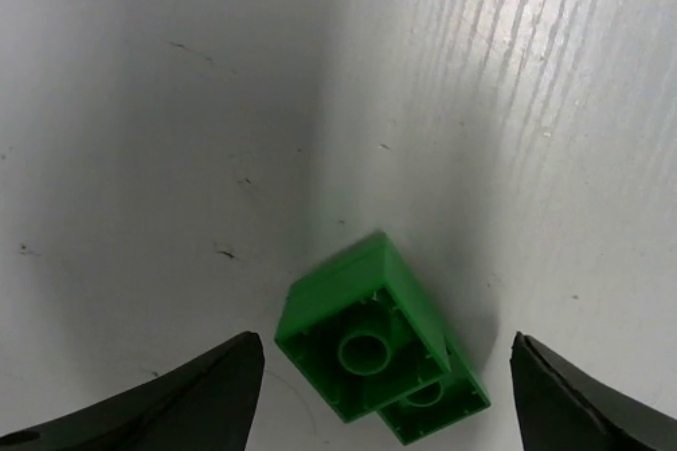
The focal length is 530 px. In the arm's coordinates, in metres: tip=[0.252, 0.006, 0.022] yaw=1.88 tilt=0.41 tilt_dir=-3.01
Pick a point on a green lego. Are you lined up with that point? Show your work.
Green lego: at (360, 329)
Spot straight below the gripper: (385, 341)
Gap right in the picture ≈ -0.006 m
Gap up in the picture ≈ 0.017 m
Picture right, in the arm's axes = (cos(yaw), sin(yaw)) = (cos(1.88), sin(1.88)) = (-0.304, 0.953)
Picture up, in the arm's axes = (-sin(yaw), cos(yaw)) = (-0.953, -0.304)
Move = gap right · picture right + gap up · picture up = -0.006 · (-0.304, 0.953) + 0.017 · (-0.953, -0.304) = (-0.014, -0.011) m
New position = tip + move = (0.252, 0.006) + (-0.014, -0.011) = (0.238, -0.005) m
Distance to move = √((-0.014)² + (-0.011)²) = 0.018 m
Lined up (within 0.02 m)? 0.018 < 0.02, so yes
